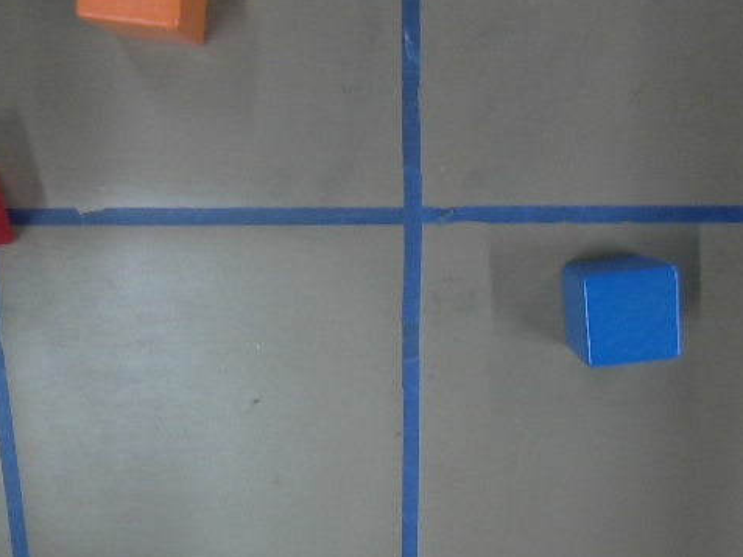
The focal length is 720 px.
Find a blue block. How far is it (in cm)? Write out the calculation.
Position in the image: (620, 299)
Edge pixels: (566, 315), (679, 305)
Apparent size = sqrt((679 - 566)**2 + (315 - 305)**2) = 113 px
True size ~ 6.0 cm
Depth = focal length * true size / apparent size = 720 * 6.0 / 113 = 38.2 cm
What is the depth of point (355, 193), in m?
0.409
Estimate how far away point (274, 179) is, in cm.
40.7
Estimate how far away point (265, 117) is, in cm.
39.9
